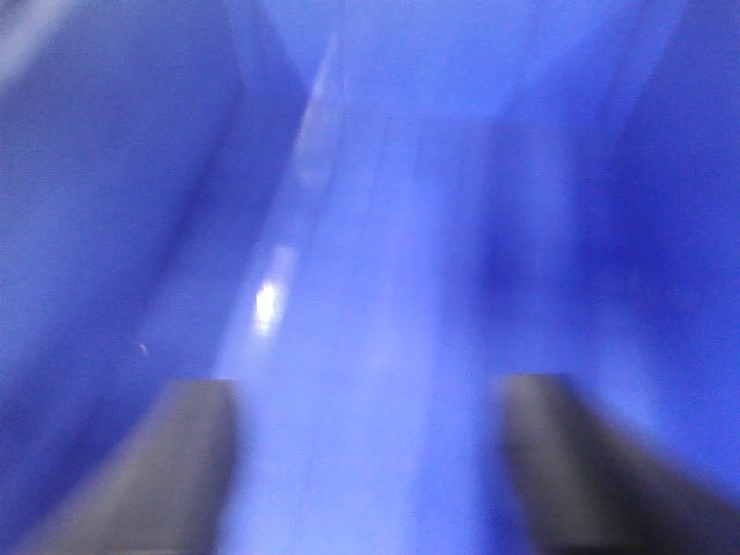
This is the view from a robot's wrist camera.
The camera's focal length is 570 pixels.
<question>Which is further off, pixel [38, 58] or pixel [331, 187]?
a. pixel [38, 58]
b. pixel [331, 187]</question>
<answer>b. pixel [331, 187]</answer>
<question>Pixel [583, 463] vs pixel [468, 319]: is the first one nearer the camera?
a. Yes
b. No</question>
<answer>a. Yes</answer>
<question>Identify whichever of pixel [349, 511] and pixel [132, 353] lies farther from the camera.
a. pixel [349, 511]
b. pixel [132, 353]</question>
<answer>b. pixel [132, 353]</answer>
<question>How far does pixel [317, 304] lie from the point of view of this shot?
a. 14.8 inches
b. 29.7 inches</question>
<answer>a. 14.8 inches</answer>
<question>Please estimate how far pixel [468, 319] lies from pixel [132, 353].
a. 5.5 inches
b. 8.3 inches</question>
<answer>b. 8.3 inches</answer>
